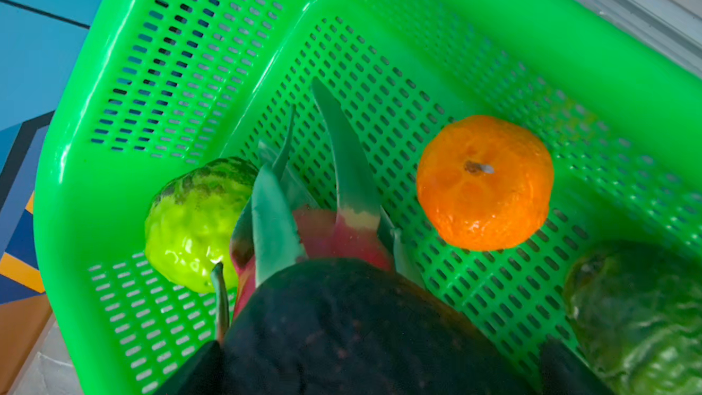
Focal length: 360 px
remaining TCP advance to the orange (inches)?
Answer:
2.7
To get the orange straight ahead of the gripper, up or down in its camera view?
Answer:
up
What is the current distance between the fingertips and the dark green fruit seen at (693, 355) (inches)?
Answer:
3.9
